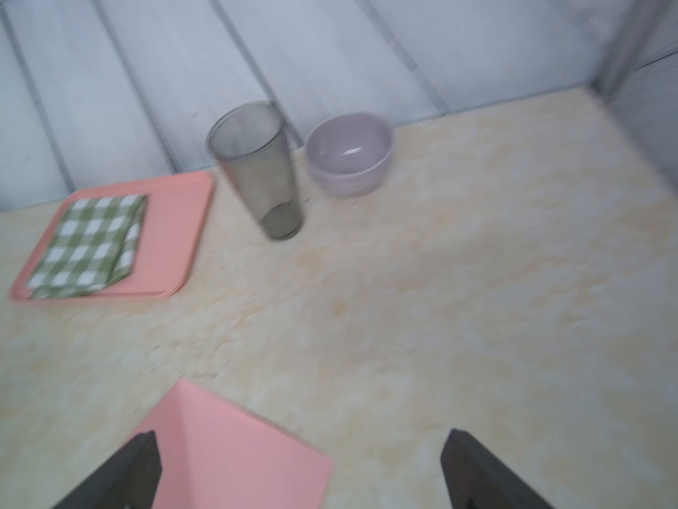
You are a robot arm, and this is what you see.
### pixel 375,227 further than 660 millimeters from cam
No.

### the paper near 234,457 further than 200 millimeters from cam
Yes.

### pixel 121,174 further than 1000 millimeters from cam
No.

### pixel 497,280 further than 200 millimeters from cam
Yes.

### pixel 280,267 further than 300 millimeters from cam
Yes.

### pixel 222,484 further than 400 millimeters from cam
No.

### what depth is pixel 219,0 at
416 millimeters.

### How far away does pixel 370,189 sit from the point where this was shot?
404 millimeters.

